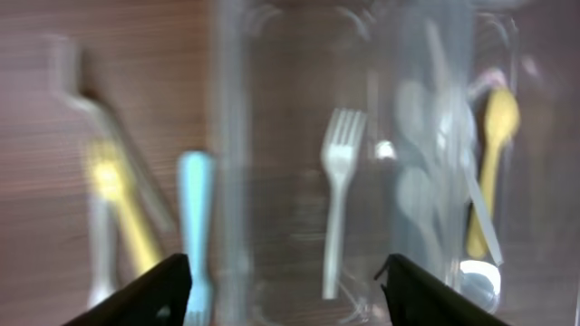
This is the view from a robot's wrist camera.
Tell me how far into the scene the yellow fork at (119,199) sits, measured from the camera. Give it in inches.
9.6 in
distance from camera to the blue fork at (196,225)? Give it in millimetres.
251 mm
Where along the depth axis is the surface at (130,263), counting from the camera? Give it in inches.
9.8 in
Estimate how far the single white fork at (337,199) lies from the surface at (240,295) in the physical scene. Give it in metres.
0.121 m
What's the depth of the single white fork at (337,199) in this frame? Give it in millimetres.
261 mm
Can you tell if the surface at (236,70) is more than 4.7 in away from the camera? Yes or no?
yes
